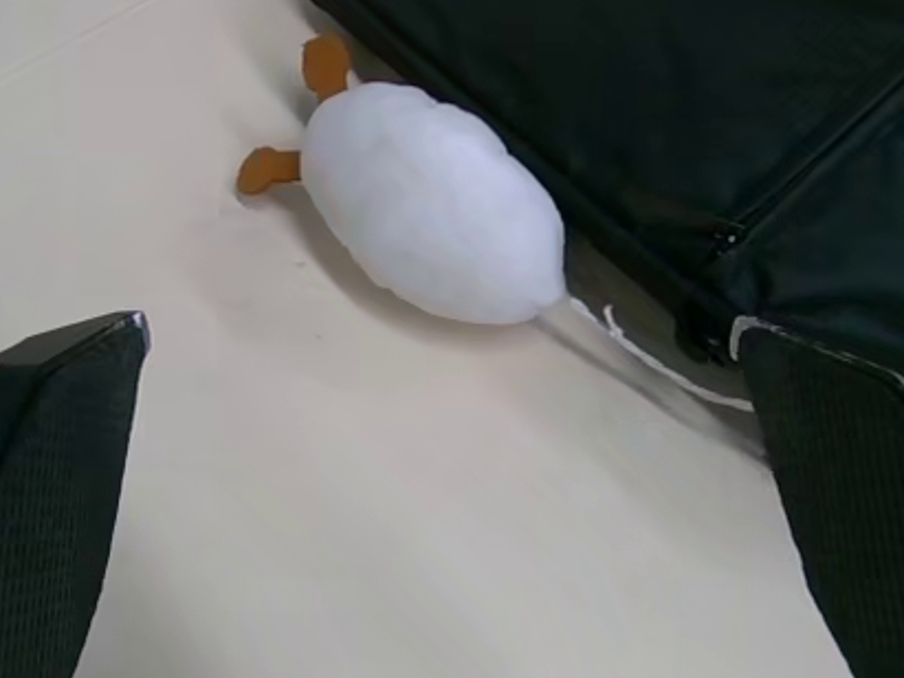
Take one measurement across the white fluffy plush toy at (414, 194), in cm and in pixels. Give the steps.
Physical size ≈ 9.5 cm
Opposite edges: (305, 129), (564, 283)
Size in the image = √((564 - 305)² + (283 - 129)²) = 301 px
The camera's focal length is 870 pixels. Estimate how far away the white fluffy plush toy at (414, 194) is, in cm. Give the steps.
Depth = focal length × physical size / size in the image = 870 × 9.5 / 301 = 27.5 cm
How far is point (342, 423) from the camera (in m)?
0.26
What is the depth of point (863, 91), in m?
0.26
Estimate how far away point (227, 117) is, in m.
0.33
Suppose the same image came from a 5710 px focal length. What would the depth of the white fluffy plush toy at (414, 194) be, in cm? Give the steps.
Depth = focal length × physical size / size in the image = 5710 × 9.5 / 301 = 180.2 cm
